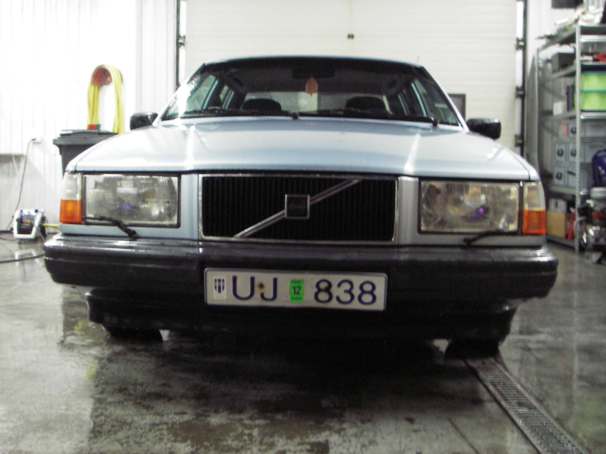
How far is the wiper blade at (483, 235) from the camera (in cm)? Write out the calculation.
Edges: (465, 243), (515, 231)
Real size: about 15.4 cm
Size in the image = sqrt((515 - 465)^2 + (243 - 231)^2) = 51 px
Focal length: about 660 px
Depth = focal length * real size / size in the image = 660 * 15.4 / 51 = 199.3 cm
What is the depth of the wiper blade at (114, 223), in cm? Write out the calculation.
Edges: (94, 217), (135, 237)
Real size: about 14.1 cm
Size in the image = sqrt((135 - 94)^2 + (237 - 217)^2) = 46 px
Depth = focal length * real size / size in the image = 660 * 14.1 / 46 = 202.3 cm
